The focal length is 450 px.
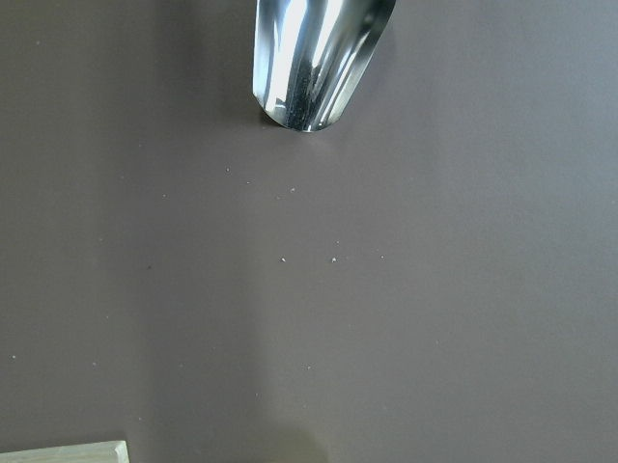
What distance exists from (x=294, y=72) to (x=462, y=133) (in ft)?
0.453

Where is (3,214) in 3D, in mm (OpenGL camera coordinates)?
(-246, 12, -357)

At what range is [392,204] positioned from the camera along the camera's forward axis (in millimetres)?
351

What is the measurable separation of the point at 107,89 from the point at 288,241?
188 millimetres

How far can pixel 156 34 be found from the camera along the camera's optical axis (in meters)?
0.353

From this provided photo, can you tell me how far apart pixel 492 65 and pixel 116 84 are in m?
0.296

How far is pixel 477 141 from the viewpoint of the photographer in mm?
349

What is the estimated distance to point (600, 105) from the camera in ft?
1.137

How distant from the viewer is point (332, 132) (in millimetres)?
351

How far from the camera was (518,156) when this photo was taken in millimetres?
348

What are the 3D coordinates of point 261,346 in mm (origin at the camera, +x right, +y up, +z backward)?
(-39, -93, -354)

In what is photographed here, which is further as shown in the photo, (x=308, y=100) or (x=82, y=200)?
(x=82, y=200)

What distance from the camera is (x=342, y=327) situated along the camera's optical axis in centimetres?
35.2

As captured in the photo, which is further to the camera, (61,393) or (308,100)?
(61,393)

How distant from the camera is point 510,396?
350 millimetres

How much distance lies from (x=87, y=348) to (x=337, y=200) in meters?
0.232

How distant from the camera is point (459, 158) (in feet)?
1.145

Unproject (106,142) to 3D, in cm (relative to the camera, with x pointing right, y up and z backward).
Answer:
(-16.1, 7.0, -35.4)

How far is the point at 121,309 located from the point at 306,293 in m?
0.148

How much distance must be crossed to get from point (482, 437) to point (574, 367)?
0.296 ft
